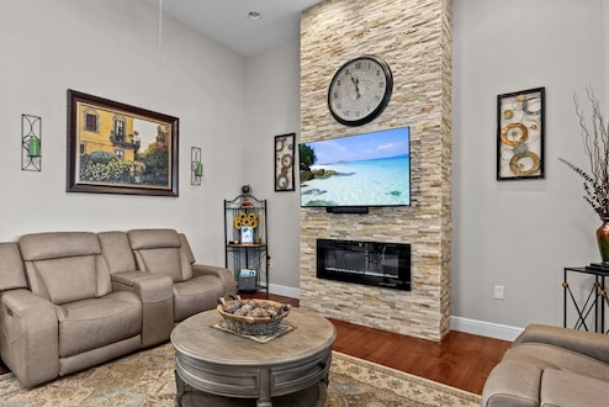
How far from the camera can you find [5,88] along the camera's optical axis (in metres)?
2.81

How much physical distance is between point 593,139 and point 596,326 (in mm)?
1506

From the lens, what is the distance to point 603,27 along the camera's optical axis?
119 inches

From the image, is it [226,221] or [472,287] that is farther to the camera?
[226,221]

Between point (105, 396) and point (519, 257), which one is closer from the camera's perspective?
point (105, 396)

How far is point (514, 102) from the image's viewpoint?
10.9ft

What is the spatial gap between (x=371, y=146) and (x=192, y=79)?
2.52 metres

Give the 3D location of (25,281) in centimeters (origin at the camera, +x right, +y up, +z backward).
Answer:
(-226, -63, -263)

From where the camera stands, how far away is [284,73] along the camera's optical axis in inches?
193

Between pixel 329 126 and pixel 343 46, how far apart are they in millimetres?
854

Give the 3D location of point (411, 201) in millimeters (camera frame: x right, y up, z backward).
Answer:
(1012, 10, -3432)

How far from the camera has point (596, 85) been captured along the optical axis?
9.96ft

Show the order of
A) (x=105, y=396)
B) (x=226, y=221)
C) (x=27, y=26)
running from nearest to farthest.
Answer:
(x=105, y=396), (x=27, y=26), (x=226, y=221)

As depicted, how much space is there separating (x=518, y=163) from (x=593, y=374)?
2101mm

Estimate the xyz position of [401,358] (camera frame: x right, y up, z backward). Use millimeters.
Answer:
(780, -1272, -2857)

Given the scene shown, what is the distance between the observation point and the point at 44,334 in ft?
7.04

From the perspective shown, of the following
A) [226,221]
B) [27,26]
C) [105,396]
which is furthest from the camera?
[226,221]

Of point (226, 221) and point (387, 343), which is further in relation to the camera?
point (226, 221)

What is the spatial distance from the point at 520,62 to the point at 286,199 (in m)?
2.92

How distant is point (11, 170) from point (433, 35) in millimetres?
3933

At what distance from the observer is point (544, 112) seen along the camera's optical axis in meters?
3.20

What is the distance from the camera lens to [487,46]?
136 inches

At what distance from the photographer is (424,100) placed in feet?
11.1
